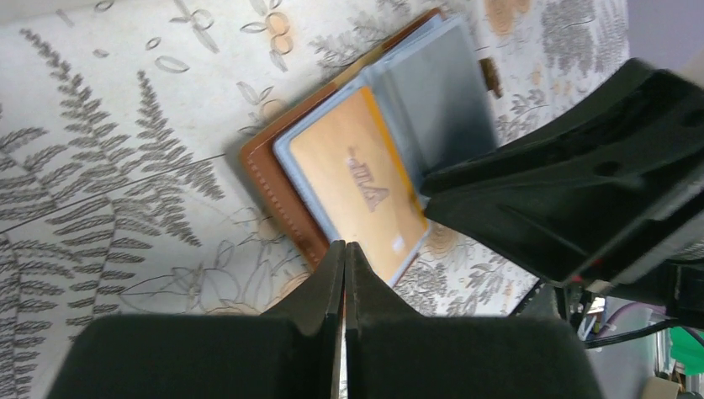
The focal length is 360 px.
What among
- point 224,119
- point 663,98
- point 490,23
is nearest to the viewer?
point 224,119

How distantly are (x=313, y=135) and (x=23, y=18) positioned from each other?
9.1 cm

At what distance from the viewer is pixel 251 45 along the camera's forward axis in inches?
5.57

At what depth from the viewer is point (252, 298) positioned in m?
0.145

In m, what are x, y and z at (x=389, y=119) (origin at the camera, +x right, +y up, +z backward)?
(0.018, 0.039, -0.176)

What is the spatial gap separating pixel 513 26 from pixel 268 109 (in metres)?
0.232

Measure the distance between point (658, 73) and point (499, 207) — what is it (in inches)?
3.54

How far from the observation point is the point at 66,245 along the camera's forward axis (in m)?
0.105

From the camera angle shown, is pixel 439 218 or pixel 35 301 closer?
pixel 35 301

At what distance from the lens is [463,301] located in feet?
0.806

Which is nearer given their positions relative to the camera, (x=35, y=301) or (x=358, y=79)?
(x=35, y=301)

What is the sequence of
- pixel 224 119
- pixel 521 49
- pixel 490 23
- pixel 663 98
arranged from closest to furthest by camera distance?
1. pixel 224 119
2. pixel 663 98
3. pixel 490 23
4. pixel 521 49

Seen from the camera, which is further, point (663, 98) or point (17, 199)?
point (663, 98)

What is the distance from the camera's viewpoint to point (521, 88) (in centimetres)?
29.4

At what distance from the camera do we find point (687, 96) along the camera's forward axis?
0.145 m

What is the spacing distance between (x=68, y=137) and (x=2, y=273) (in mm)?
41

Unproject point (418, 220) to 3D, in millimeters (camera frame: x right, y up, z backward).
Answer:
(36, -12, -195)

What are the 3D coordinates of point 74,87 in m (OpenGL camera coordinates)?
(-0.082, 0.033, -0.105)

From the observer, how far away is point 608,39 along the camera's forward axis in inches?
17.54

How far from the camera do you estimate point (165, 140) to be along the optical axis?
0.122 m

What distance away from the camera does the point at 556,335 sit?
0.032m

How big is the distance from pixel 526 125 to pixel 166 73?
0.275 m

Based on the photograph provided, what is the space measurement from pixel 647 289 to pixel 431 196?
0.301 meters
